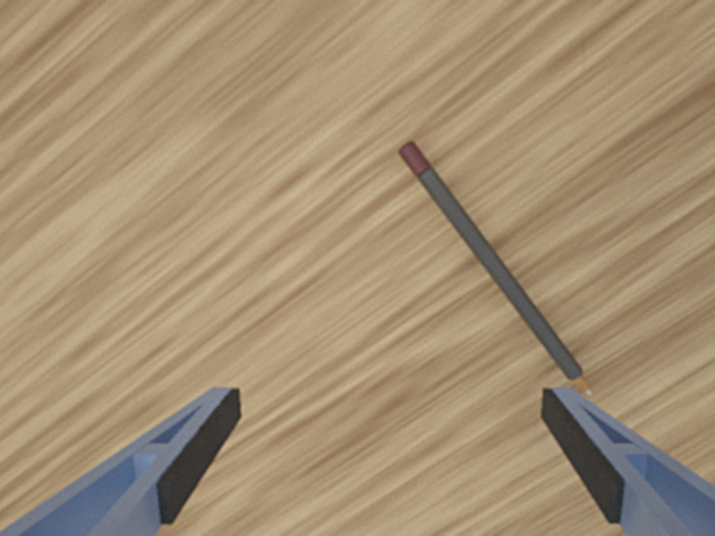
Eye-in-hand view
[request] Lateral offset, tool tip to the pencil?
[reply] right by 4.2 centimetres
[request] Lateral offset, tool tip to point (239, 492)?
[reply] left by 7.4 centimetres
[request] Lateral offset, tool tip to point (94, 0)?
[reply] left by 11.7 centimetres
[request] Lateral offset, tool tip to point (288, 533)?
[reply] left by 5.1 centimetres
